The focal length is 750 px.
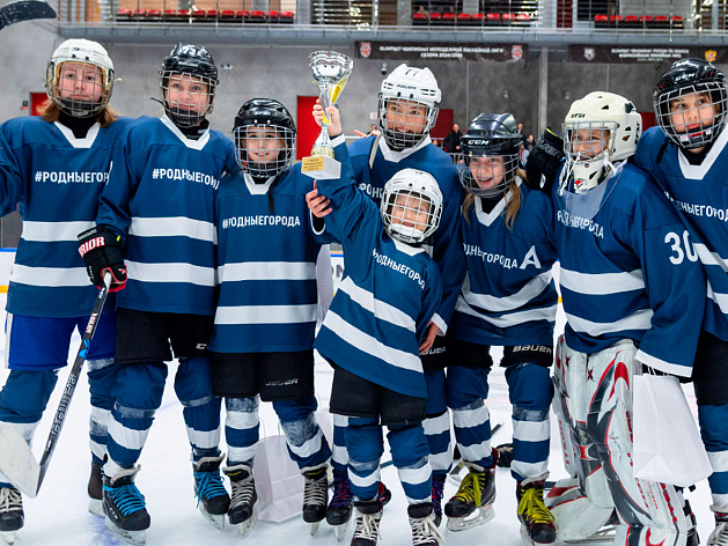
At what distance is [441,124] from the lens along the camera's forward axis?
15.6m

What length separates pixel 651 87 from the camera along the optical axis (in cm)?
1537

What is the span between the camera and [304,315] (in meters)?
2.66

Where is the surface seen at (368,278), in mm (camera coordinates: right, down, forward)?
(15, 17, 2403)

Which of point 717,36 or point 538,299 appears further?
point 717,36

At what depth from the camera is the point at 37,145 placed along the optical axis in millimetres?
2665

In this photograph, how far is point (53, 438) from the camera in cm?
264

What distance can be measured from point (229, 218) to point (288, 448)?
871 mm

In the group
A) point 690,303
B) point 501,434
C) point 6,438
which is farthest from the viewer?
point 501,434

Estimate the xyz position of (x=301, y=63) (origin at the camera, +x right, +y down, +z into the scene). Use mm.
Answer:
(-1268, -4272, 15230)

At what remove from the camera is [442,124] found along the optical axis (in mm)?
15598

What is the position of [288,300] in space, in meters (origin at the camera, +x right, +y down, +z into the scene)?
(-0.26, 0.10, 2.63)

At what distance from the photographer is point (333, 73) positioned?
2.28 m

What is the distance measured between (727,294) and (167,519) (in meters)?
2.06

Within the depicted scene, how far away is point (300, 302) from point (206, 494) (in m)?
0.74

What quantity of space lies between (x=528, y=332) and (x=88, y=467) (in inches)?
79.0

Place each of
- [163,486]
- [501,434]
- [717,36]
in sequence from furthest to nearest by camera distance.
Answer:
[717,36], [501,434], [163,486]

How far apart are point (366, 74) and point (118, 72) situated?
4.96 m

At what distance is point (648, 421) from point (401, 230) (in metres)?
0.93

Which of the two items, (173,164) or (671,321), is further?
(173,164)

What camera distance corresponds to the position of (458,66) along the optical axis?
616 inches

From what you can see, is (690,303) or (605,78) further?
(605,78)

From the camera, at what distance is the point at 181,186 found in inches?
103
